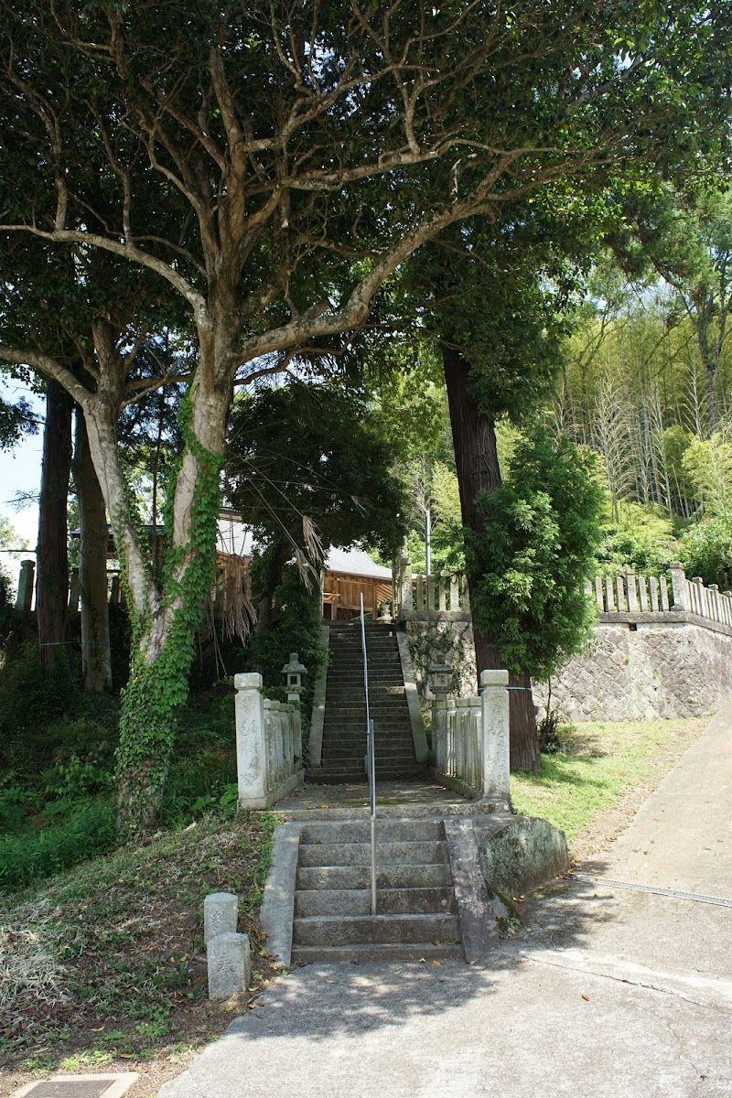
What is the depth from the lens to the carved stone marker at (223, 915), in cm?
602.0
